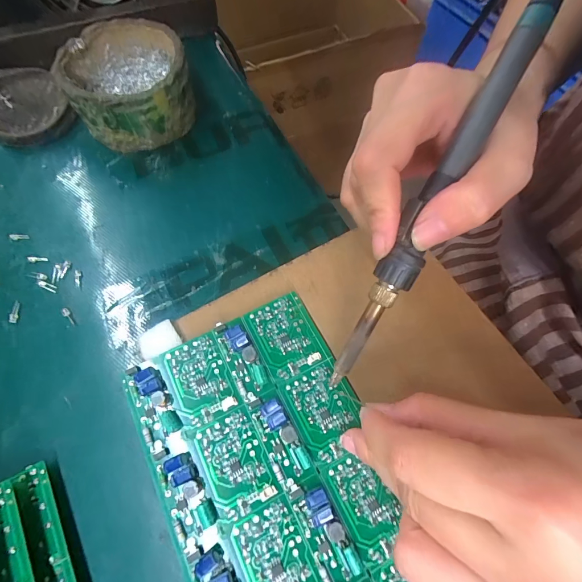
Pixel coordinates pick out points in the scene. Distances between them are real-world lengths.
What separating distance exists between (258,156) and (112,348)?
175 mm

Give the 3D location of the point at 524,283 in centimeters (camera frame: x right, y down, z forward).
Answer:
(15.4, -0.5, 21.5)

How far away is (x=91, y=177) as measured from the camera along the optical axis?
243 millimetres

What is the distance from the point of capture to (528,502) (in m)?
0.086

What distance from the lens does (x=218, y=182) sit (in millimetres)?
250

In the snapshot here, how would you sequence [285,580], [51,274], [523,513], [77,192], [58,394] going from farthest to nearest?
[77,192]
[51,274]
[58,394]
[285,580]
[523,513]

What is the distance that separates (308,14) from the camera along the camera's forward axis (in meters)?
0.872

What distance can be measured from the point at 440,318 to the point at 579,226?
8.3cm

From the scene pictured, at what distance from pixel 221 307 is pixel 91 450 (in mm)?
102

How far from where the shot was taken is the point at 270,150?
0.262 metres

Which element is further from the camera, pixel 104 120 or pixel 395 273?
pixel 104 120

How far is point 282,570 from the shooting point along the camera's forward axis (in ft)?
0.475

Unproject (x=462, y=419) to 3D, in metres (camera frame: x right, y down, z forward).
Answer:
(0.071, 0.053, 0.135)

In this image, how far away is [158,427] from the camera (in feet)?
0.549

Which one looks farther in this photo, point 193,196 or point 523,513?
point 193,196

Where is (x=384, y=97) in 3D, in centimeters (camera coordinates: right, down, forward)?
(4.3, -9.0, 15.2)

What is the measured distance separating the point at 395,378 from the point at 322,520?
0.083m

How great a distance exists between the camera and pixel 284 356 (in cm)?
18.4

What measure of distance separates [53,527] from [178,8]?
0.375 m

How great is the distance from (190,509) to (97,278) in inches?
5.82

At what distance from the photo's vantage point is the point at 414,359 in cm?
19.8

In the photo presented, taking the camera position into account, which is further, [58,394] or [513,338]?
[513,338]

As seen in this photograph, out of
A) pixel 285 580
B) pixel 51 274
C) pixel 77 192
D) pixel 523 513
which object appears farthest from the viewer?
pixel 77 192
